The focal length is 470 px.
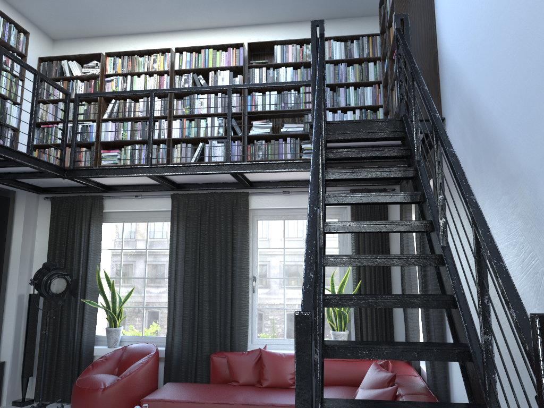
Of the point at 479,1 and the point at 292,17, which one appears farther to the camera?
the point at 292,17

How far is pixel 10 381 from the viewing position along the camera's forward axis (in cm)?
534

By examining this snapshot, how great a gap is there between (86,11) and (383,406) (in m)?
5.57

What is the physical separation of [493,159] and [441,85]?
1.26 meters

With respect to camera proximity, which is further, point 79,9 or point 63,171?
point 79,9

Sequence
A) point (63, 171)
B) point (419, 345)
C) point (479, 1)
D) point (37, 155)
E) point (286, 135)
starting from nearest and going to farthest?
point (419, 345) → point (479, 1) → point (63, 171) → point (286, 135) → point (37, 155)

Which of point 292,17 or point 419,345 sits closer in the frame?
point 419,345

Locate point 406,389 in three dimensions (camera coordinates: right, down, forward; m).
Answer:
(1.00, 1.52, 3.50)

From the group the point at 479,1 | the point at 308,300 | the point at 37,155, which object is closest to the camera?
the point at 308,300

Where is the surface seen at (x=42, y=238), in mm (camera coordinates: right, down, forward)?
(-2842, 664, 5822)

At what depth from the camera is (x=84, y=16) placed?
5728mm

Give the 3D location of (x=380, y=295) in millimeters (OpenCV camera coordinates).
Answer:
(454, 461, 1975)

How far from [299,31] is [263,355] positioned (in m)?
3.81

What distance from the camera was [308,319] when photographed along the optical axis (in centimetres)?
116

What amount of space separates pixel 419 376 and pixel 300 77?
10.9 feet

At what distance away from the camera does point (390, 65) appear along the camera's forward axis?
406cm

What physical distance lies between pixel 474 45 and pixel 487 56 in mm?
253

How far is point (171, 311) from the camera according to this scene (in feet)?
17.5

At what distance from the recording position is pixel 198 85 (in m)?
5.61

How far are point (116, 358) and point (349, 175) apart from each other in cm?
362

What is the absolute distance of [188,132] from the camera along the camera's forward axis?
551 centimetres

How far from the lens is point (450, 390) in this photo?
11.0 ft

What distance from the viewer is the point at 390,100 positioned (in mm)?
4102
